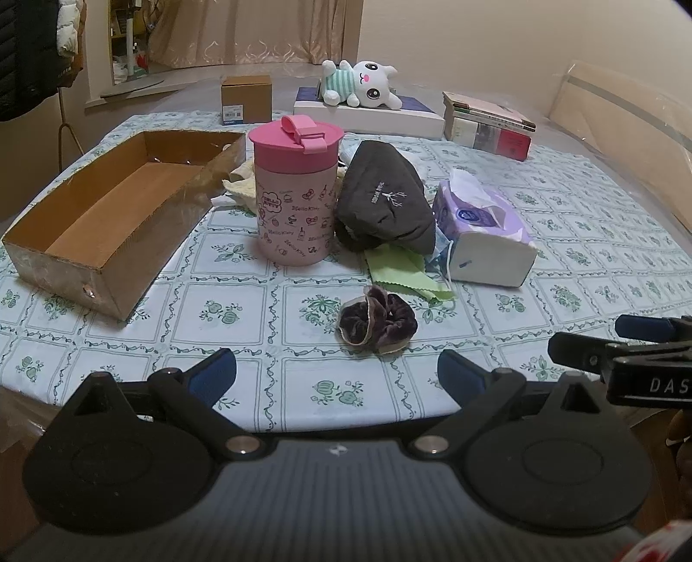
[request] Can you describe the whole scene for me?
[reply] A table covered with a white and green floral cloth holds a pink tumbler, an empty cardboard box, a dark pouch, a tissue pack and a scrunchie. A plush toy and some boxes sit towards the back, near a pale wall and a curtain. Black gripper parts fill the foreground.
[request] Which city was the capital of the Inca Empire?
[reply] Cusco was the capital of the Inca Empire.
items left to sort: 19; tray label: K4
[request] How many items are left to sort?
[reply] 19 items
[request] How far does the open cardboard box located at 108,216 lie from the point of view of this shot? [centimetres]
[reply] 36.8
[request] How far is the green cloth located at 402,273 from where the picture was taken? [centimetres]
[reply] 32.5
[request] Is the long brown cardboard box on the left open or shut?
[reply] It is open at the top.
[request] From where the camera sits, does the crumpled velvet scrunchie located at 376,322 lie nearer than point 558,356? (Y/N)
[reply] N
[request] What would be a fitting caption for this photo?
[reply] A robot gripper faces a table of everyday household items on a floral tablecloth.
